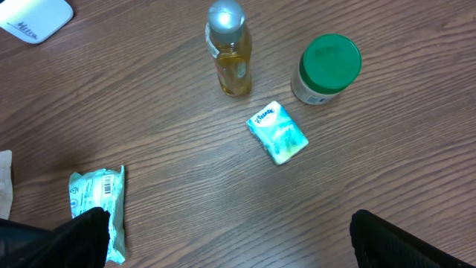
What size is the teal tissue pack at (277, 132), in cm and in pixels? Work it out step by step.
Physical size ~ 7.3 cm
Endpoints: (260, 111), (294, 154)
Apparent size = sqrt((294 - 260)**2 + (154 - 111)**2) = 55 px
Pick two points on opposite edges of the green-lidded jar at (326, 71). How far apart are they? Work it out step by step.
Physical size ~ 6.2 cm
Endpoints: (305, 50), (344, 89)
Apparent size = sqrt((344 - 305)**2 + (89 - 50)**2) = 55 px
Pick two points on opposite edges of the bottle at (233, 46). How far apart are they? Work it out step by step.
Physical size ~ 4.1 cm
Endpoints: (210, 53), (251, 42)
Apparent size = sqrt((251 - 210)**2 + (53 - 42)**2) = 42 px
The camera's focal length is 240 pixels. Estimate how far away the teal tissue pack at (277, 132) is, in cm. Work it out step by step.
Distance = focal length * physical size / apparent size = 240 * 7.3 / 55 = 31.9 cm
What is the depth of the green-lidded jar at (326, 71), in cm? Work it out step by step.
Distance = focal length * physical size / apparent size = 240 * 6.2 / 55 = 27.1 cm
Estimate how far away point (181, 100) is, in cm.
36.1
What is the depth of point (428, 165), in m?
0.33
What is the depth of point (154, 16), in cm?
37.9
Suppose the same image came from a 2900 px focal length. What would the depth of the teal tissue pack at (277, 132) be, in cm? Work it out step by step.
Distance = focal length * physical size / apparent size = 2900 * 7.3 / 55 = 384.9 cm
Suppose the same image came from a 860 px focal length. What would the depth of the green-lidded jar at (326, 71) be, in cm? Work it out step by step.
Distance = focal length * physical size / apparent size = 860 * 6.2 / 55 = 96.9 cm
